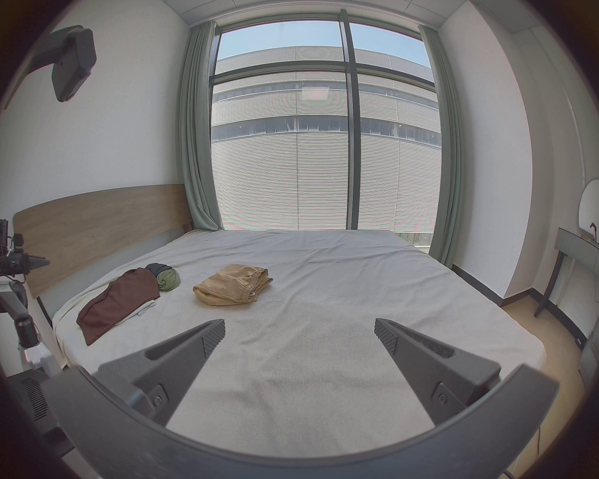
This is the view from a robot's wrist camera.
Between point (x=421, y=257) and point (x=201, y=118), the lens is nearest to point (x=421, y=257).
The distance from the camera to point (x=429, y=251) is 5 feet.
Point (x=214, y=134) appears at a camera distance of 4 feet.
distance from point (x=214, y=134) to point (x=322, y=338) is roughly 6 feet
The distance separating point (x=173, y=153) and point (x=421, y=257) is roughly 7 feet.
The camera's distance to point (x=173, y=153) is greater than its distance to point (x=322, y=338) by 3 feet.
